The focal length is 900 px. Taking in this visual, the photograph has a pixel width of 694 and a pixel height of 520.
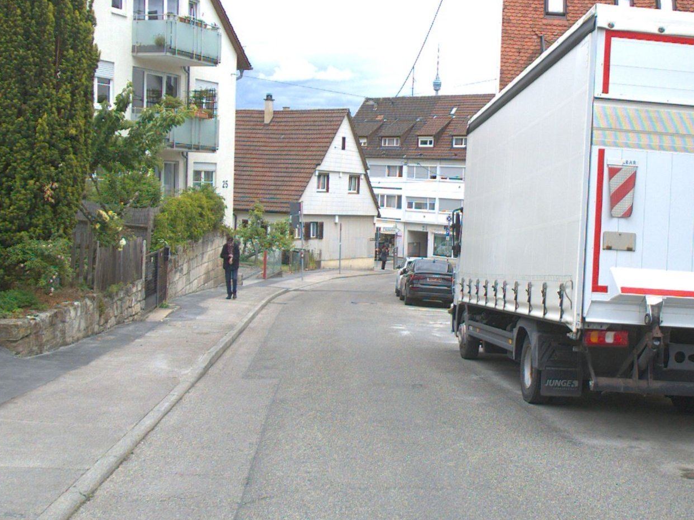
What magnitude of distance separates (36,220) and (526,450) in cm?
815

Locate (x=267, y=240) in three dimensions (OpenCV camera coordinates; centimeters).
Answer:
(-461, -108, 5272)

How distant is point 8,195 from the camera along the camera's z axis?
12480 mm

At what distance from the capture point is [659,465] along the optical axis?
275 inches

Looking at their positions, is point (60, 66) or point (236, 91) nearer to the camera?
point (60, 66)

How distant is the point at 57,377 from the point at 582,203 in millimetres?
5993

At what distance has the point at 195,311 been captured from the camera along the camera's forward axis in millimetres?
20735

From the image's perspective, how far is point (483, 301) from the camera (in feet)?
39.6

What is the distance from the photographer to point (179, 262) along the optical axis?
23.9 metres

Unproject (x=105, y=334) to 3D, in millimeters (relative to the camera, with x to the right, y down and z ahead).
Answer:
(-3908, 1160, 14912)

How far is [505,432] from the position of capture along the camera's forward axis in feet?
26.2

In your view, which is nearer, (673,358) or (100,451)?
(100,451)

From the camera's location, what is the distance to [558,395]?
30.4ft

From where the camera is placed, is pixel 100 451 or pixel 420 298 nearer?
pixel 100 451

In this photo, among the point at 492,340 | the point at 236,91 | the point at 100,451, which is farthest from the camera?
the point at 236,91

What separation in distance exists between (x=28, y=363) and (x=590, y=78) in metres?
6.90

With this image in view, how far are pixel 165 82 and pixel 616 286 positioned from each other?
25.2m

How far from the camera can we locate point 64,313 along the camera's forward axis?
500 inches

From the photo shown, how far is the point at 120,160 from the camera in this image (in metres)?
15.6

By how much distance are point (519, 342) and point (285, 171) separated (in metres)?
49.0

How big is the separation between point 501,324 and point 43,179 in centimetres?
658

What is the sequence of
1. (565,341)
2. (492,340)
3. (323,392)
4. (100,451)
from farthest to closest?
(492,340) → (323,392) → (565,341) → (100,451)

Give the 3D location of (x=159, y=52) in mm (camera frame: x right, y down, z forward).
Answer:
(-5823, -6170, 28505)
